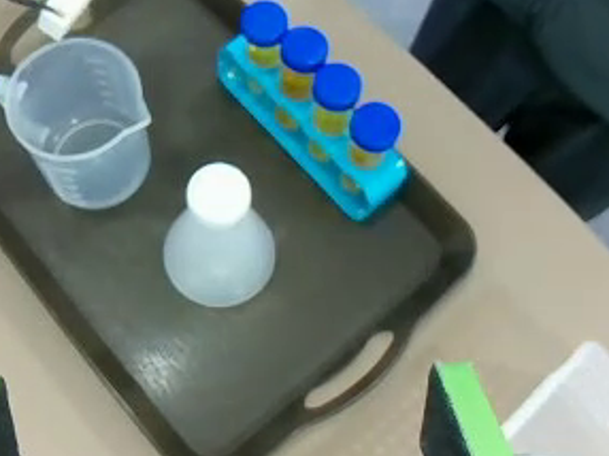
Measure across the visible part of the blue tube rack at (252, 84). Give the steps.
Actual size: about 17.4 cm
Edge pixels: (230, 42), (388, 200)
Size in pixels = sqrt((388 - 230)^2 + (200 - 42)^2) = 223 px
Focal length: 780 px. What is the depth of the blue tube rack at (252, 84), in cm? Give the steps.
Distance from the camera = focal length * actual size / size in pixels = 780 * 17.4 / 223 = 60.9 cm
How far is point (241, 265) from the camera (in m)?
0.523
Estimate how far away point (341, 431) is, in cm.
54.4
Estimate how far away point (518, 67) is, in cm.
75.2
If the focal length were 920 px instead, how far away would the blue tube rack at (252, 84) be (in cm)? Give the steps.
Distance from the camera = focal length * actual size / size in pixels = 920 * 17.4 / 223 = 71.8 cm
